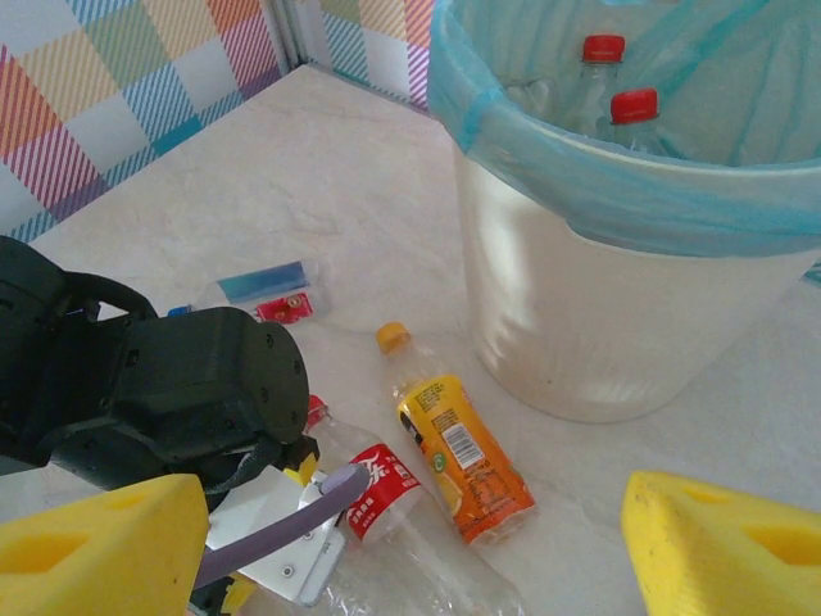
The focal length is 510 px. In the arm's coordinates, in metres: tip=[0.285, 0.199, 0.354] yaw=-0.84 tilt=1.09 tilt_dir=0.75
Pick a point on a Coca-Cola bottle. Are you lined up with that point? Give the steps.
Coca-Cola bottle: at (386, 493)
Where the gripper would land if lowered vertically: below the picture
Offset right in the picture: about -0.030 m
Offset up in the picture: about 0.083 m
Picture right, in the arm's axes = (cos(yaw), sin(yaw)) = (cos(-0.84), sin(-0.84)) = (0.667, -0.745)
Picture up, in the arm's axes = (-sin(yaw), cos(yaw)) = (0.745, 0.667)
Move = offset right * picture right + offset up * picture up = -0.030 * (0.667, -0.745) + 0.083 * (0.745, 0.667) = (0.042, 0.078) m
Target = tip + move = (0.285, 0.199) + (0.042, 0.078) = (0.327, 0.277) m
Length of the move = sqrt(0.042^2 + 0.078^2) = 0.089 m
Lined up (within 0.02 m)? 0.089 >= 0.02, so no
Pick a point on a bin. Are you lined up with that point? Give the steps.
Bin: at (603, 295)
Where the gripper would land if lowered vertically: below the picture
Offset right in the picture: about 0.102 m
Offset up in the picture: about 0.142 m
Picture right, in the arm's axes = (cos(yaw), sin(yaw)) = (cos(-0.84), sin(-0.84)) = (0.667, -0.745)
Picture up, in the arm's axes = (-sin(yaw), cos(yaw)) = (0.745, 0.667)
Move = offset right * picture right + offset up * picture up = 0.102 * (0.667, -0.745) + 0.142 * (0.745, 0.667) = (0.174, 0.019) m
Target = tip + move = (0.285, 0.199) + (0.174, 0.019) = (0.459, 0.218) m
Length of the move = sqrt(0.174^2 + 0.019^2) = 0.175 m
Lined up (within 0.02 m)? 0.175 >= 0.02, so no
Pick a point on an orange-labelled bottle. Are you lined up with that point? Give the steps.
Orange-labelled bottle: at (462, 454)
Where the gripper would land if lowered vertically: below the picture
Offset right in the picture: about 0.027 m
Offset up in the picture: about 0.110 m
Picture right, in the arm's axes = (cos(yaw), sin(yaw)) = (cos(-0.84), sin(-0.84)) = (0.667, -0.745)
Picture up, in the arm's axes = (-sin(yaw), cos(yaw)) = (0.745, 0.667)
Move = offset right * picture right + offset up * picture up = 0.027 * (0.667, -0.745) + 0.110 * (0.745, 0.667) = (0.100, 0.053) m
Target = tip + move = (0.285, 0.199) + (0.100, 0.053) = (0.385, 0.252) m
Length of the move = sqrt(0.100^2 + 0.053^2) = 0.113 m
Lined up (within 0.02 m)? 0.113 >= 0.02, so no
